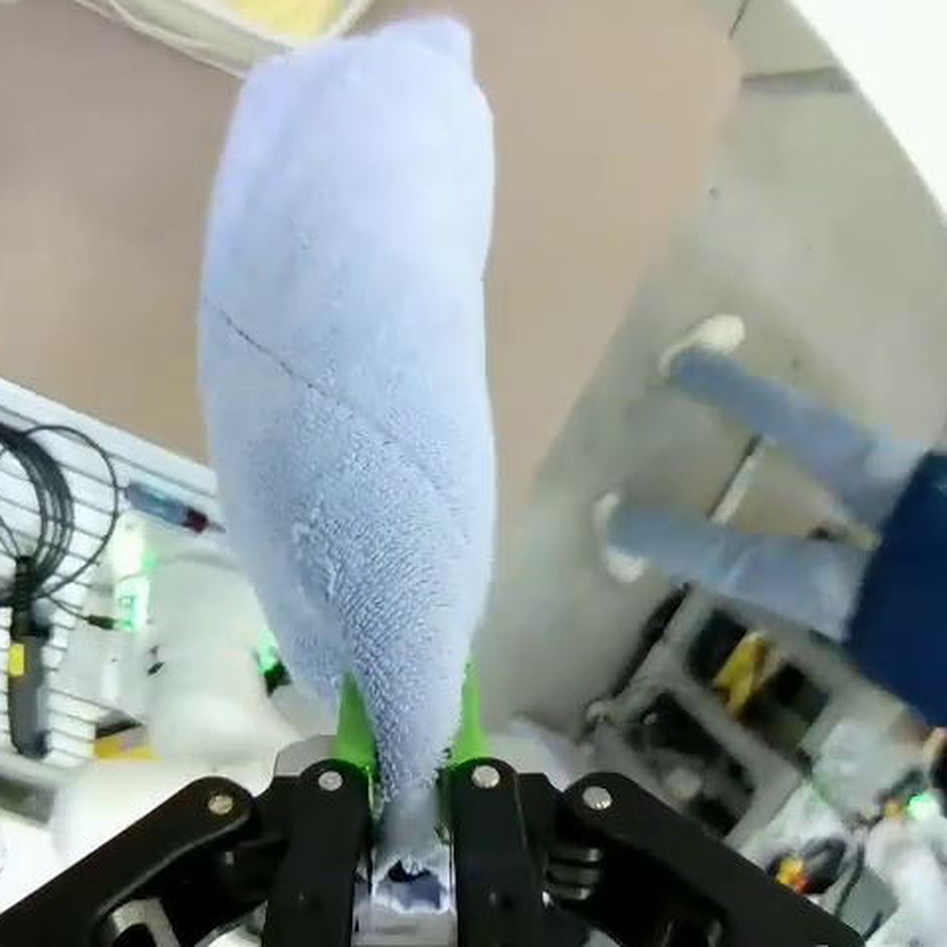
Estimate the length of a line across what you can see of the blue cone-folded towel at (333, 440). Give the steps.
Real size ≈ 6.6 cm
Opposite edges: (211, 441), (492, 439)
Size in the image = √((492 − 211)² + (441 − 439)²) = 281 px
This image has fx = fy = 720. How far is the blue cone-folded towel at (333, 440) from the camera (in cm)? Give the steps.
Depth = focal length × real size ÷ size in the image = 720 × 6.6 ÷ 281 = 16.9 cm
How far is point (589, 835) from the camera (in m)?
0.104
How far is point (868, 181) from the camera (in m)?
1.823
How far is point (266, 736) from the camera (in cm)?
53.8
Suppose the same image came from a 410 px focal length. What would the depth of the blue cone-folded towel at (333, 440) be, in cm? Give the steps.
Depth = focal length × real size ÷ size in the image = 410 × 6.6 ÷ 281 = 9.6 cm
